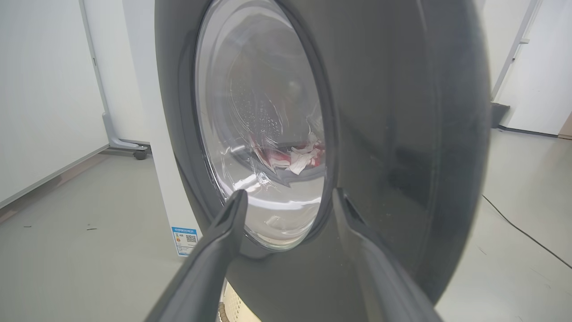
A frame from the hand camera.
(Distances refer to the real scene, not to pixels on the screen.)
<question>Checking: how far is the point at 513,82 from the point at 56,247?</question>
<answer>337.5cm.</answer>
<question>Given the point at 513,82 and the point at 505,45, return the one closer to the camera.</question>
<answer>The point at 505,45.</answer>
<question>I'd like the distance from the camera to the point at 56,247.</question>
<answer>47.3cm.</answer>
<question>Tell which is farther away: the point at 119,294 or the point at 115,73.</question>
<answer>The point at 115,73.</answer>
